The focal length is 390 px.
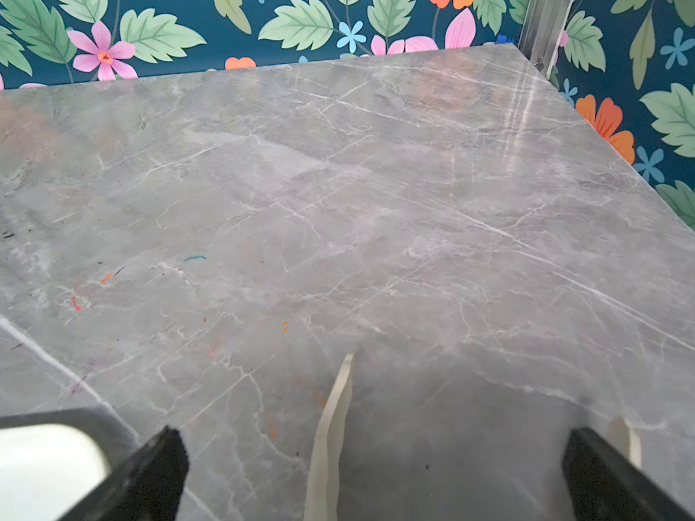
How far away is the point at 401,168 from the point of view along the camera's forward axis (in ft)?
0.937

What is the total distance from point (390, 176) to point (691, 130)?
0.243 m

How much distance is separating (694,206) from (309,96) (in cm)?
33.6

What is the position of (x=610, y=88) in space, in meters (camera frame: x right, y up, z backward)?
(0.261, 0.160, -0.358)

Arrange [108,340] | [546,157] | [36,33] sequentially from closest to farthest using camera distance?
[108,340] < [546,157] < [36,33]

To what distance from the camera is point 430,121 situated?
0.320 metres

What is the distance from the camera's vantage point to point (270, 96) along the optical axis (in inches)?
13.94

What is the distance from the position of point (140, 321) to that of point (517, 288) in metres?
0.207

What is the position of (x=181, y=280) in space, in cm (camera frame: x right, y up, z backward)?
(-9.5, -1.0, -23.5)

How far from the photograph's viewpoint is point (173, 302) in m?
0.226

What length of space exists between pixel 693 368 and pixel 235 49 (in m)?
0.451

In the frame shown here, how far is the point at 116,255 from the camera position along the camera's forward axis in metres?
0.249

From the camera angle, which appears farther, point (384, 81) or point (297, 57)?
point (297, 57)

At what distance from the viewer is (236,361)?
0.666 feet

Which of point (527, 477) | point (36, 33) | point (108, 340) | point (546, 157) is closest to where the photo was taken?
point (527, 477)

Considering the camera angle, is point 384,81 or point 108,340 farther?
point 384,81

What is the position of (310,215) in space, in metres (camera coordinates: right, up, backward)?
(-0.023, 0.029, -0.261)

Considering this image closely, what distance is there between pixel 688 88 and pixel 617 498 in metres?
0.344

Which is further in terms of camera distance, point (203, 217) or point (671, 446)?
point (203, 217)

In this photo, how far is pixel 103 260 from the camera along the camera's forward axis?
0.247 metres

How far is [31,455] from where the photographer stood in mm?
176

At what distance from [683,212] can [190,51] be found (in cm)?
48.7

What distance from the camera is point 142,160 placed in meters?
0.305
